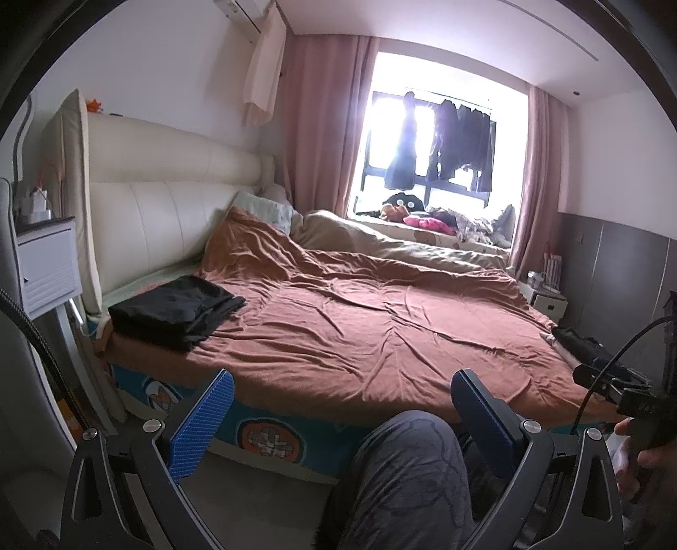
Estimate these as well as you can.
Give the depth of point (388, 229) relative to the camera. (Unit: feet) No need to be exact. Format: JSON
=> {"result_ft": 7}
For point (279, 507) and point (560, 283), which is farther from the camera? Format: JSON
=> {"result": "point (560, 283)"}
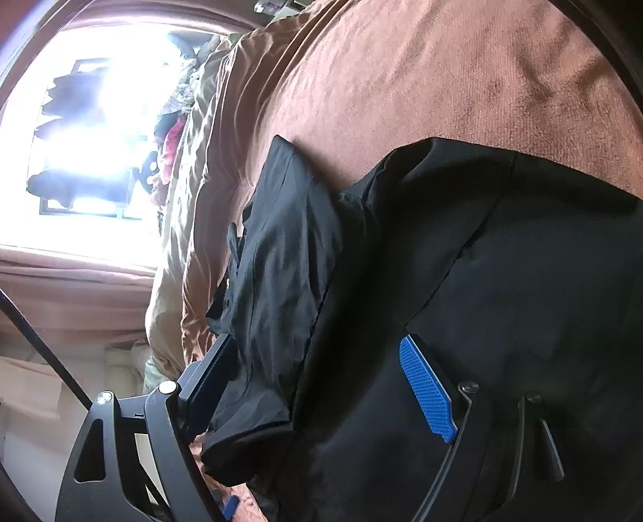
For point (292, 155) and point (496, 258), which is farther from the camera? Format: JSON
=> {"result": "point (292, 155)"}
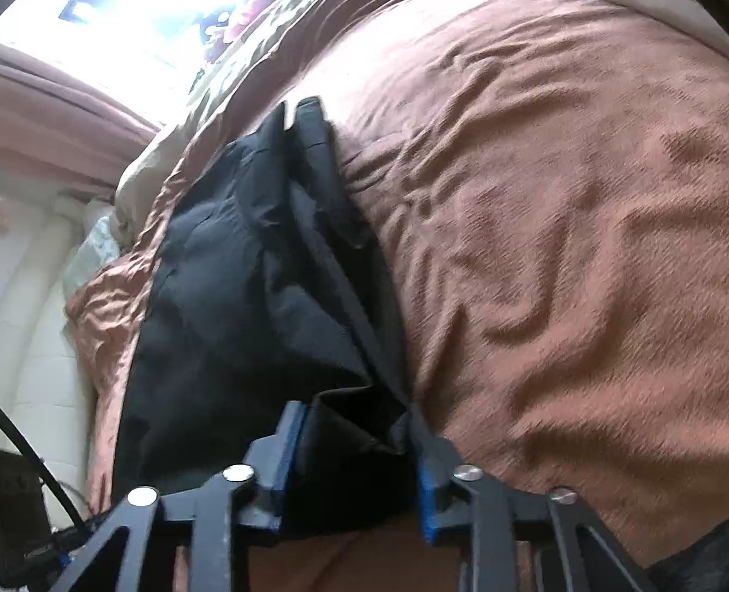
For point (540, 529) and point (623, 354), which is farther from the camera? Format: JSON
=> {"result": "point (623, 354)"}
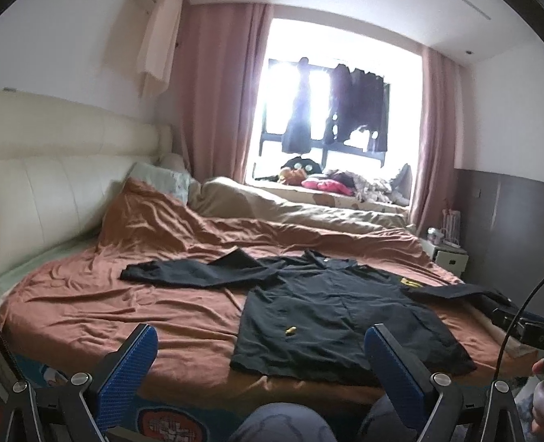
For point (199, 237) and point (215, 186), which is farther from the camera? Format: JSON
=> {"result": "point (215, 186)"}
